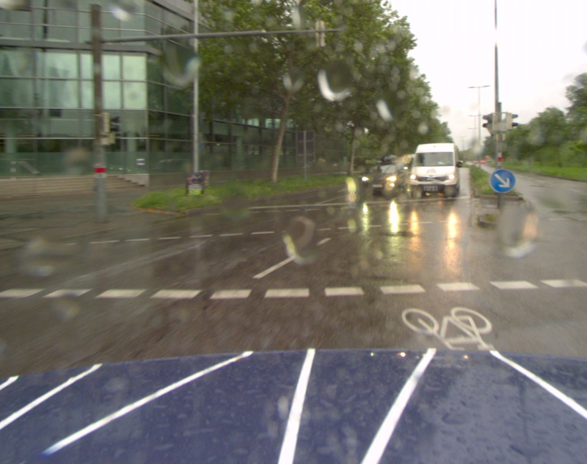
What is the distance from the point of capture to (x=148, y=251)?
7869mm

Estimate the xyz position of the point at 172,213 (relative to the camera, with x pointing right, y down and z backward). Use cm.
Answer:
(-416, -69, -1275)

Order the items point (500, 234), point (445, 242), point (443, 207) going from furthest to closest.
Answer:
point (443, 207), point (500, 234), point (445, 242)

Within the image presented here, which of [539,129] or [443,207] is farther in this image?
[539,129]

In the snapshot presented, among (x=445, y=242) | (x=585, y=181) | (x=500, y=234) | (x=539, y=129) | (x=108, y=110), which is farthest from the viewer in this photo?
(x=539, y=129)

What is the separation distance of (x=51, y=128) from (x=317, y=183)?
72.4 ft

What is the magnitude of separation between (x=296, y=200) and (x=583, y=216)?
445 inches

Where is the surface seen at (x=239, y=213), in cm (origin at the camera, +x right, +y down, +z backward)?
(-191, -72, -1328)

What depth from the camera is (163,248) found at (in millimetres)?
8009

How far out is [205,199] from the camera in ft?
46.1

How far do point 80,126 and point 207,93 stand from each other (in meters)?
9.72

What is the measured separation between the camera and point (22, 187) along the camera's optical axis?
19.2 meters

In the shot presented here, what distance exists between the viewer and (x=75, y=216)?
1250cm

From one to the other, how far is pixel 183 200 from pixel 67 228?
410 cm

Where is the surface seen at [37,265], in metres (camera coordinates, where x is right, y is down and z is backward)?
(-4.68, 0.55, -7.05)

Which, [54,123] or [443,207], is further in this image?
[54,123]

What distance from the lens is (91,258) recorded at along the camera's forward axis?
7.41 m

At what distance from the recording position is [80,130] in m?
23.5

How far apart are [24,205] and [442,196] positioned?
60.3ft

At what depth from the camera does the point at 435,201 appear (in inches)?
590

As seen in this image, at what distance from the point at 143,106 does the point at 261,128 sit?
20.8m

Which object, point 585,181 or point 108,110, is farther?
point 585,181

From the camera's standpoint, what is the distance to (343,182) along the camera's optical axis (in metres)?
27.6
